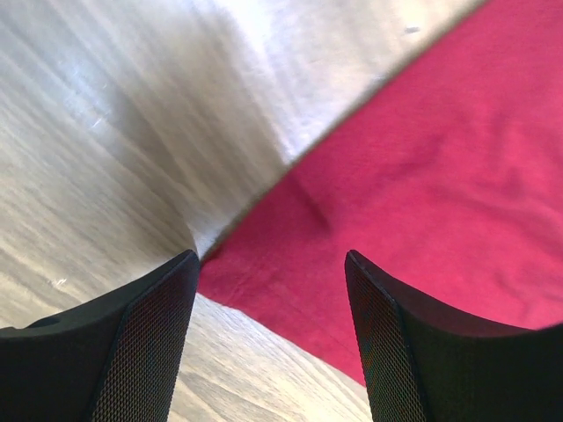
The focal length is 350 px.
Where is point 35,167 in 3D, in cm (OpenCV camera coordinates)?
(-8.9, -1.7, 12.2)

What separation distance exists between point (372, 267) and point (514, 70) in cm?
10.9

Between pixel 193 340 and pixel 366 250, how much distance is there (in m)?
0.098

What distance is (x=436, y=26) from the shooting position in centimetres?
13.4

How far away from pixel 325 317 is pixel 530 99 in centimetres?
14.4

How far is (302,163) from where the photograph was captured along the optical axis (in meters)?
0.145

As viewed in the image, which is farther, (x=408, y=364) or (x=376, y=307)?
(x=376, y=307)

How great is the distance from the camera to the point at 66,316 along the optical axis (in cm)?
8.1

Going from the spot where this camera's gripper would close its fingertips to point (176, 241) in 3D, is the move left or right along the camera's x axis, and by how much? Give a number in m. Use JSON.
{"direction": "left", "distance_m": 0.040}

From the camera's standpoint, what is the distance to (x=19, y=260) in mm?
135

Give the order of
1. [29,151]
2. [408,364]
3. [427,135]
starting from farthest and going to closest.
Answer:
[427,135] → [29,151] → [408,364]

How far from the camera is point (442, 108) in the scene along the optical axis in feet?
0.483

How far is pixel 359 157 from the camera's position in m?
0.149

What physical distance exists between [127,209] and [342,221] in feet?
0.305

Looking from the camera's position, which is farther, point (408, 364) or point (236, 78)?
point (236, 78)

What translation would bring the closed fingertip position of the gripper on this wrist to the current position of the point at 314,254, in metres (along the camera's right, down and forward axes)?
(0.021, 0.000, 0.016)

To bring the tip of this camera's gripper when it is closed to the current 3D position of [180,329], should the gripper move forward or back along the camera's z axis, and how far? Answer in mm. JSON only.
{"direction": "back", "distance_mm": 24}

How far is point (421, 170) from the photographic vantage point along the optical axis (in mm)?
158

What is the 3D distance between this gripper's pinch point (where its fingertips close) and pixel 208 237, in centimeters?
2.8

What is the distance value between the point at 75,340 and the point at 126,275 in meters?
0.089

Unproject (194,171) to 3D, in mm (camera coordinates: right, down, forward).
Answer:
(-35, -17, 136)

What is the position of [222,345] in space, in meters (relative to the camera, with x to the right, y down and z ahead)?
(-0.032, 0.068, 0.178)

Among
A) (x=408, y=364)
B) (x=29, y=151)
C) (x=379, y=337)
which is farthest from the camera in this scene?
(x=29, y=151)

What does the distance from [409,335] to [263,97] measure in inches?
3.81

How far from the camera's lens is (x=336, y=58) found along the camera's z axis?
0.130 m

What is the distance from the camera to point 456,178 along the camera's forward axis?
0.538ft

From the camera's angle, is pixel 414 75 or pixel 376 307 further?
pixel 414 75
